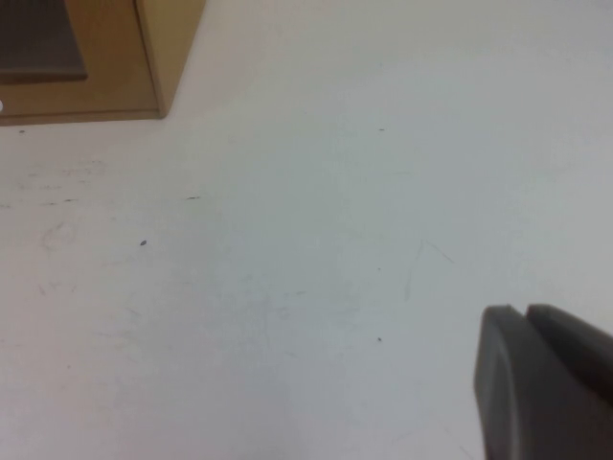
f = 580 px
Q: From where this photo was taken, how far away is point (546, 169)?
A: 37 cm
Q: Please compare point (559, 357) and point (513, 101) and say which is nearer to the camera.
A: point (559, 357)
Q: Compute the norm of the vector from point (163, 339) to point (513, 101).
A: 32 cm
